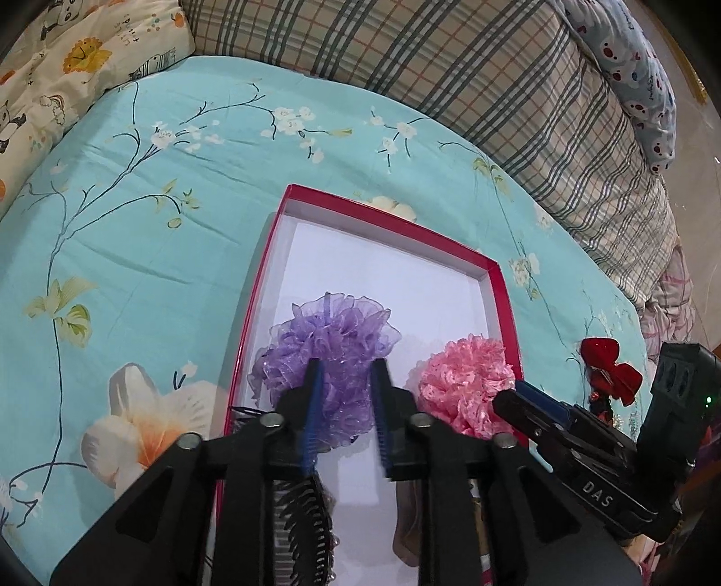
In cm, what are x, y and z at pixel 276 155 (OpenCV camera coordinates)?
(-6.2, -12.5, 22.1)

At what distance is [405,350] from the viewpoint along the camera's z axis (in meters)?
0.192

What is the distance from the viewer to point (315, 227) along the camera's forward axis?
209 millimetres

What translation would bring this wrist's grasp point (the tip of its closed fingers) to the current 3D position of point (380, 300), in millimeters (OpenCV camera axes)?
(25, -31, 73)

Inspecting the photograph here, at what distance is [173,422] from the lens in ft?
0.378

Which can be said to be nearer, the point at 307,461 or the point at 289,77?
the point at 307,461

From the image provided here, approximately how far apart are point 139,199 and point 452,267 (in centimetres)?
27.8

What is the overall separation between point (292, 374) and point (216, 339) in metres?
0.054

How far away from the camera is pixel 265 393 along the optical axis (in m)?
0.144

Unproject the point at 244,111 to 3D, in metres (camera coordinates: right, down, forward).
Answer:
(-0.104, -0.185, 0.223)

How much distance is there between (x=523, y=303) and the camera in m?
0.287

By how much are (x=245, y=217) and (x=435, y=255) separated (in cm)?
16.4

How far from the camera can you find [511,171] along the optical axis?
35.2 cm

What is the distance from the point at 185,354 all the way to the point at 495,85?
44.0 cm

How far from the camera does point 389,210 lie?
0.247 metres

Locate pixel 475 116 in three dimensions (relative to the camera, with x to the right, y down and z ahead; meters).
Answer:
(0.178, -0.248, 0.298)

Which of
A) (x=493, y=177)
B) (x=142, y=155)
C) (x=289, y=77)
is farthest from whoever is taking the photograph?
(x=493, y=177)

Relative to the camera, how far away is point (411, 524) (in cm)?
13.2

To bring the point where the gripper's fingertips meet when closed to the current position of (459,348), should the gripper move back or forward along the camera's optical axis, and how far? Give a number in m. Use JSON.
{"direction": "forward", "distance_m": 0.040}

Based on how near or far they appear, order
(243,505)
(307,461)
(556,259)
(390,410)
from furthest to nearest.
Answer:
(556,259), (390,410), (307,461), (243,505)

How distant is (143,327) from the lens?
0.131 m

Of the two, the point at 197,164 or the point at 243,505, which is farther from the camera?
the point at 197,164

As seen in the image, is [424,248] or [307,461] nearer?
[307,461]

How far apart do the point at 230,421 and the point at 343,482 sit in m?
0.075

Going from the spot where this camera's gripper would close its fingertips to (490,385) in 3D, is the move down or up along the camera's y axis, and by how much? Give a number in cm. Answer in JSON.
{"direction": "down", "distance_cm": 2.4}

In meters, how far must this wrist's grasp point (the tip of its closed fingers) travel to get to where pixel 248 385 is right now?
0.056

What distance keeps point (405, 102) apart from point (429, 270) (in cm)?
24.9
